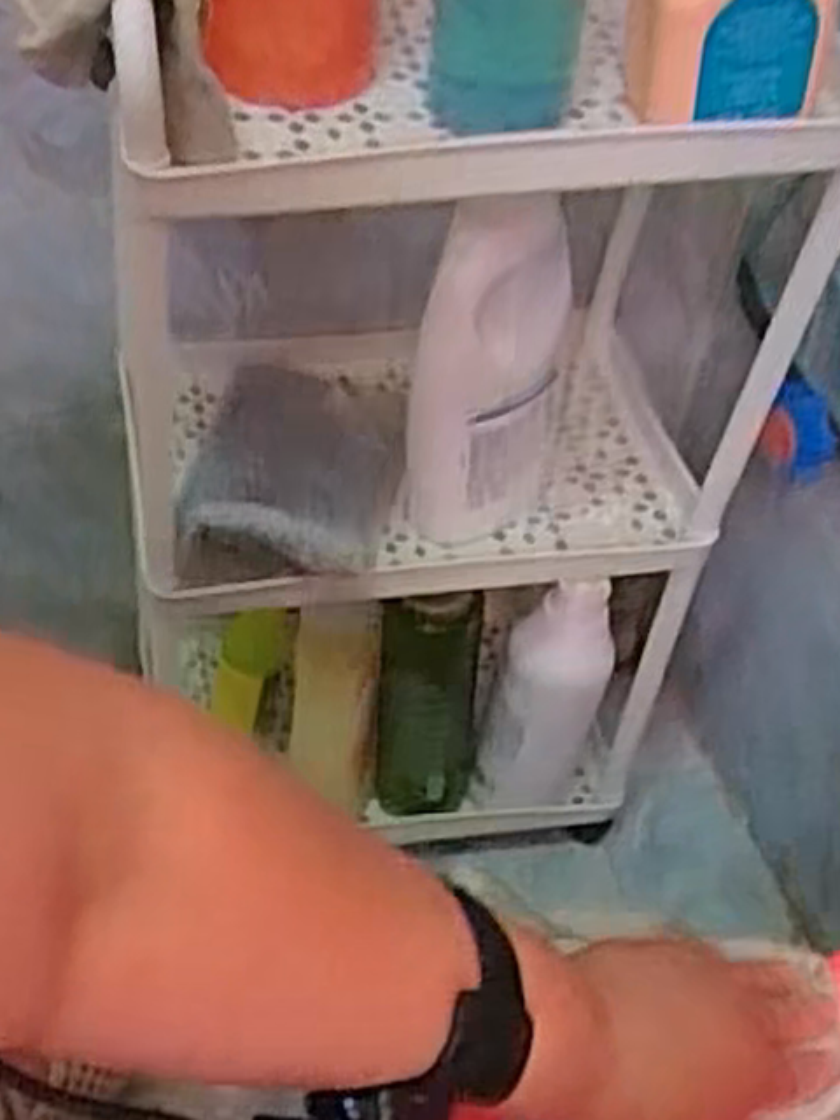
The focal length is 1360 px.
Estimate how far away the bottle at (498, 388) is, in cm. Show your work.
Edges: (516, 194), (457, 542)
Actual size ≈ 17.8 cm
Size in pixels = √((516 - 457)² + (542 - 194)²) = 353 px
Depth = focal length × actual size / size in pixels = 1360 × 17.8 / 353 = 68.6 cm
